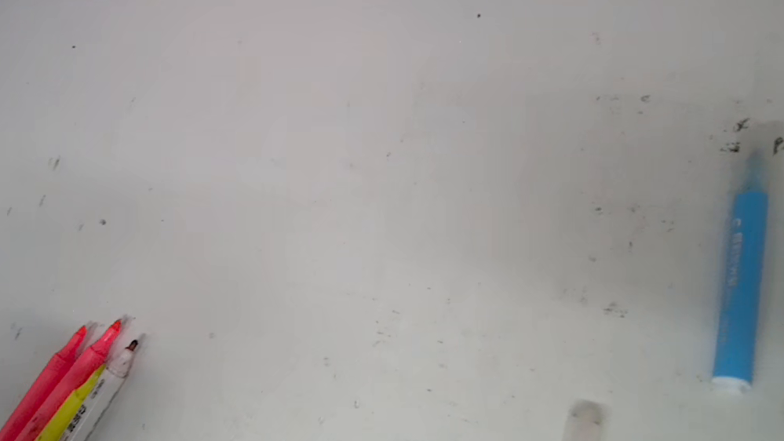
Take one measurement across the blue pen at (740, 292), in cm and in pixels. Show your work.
Actual size: about 12.4 cm
Endpoints: (732, 383), (755, 150)
Size in the image = sqrt((755 - 732)^2 + (383 - 150)^2) = 234 px
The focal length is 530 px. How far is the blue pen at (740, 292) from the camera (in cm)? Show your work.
Distance from the camera = focal length * actual size / size in the image = 530 * 12.4 / 234 = 28.1 cm
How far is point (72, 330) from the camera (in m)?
0.417
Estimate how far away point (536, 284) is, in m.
0.306
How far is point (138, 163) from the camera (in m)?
0.455
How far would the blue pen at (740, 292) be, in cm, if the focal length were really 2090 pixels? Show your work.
Distance from the camera = focal length * actual size / size in the image = 2090 * 12.4 / 234 = 110.8 cm
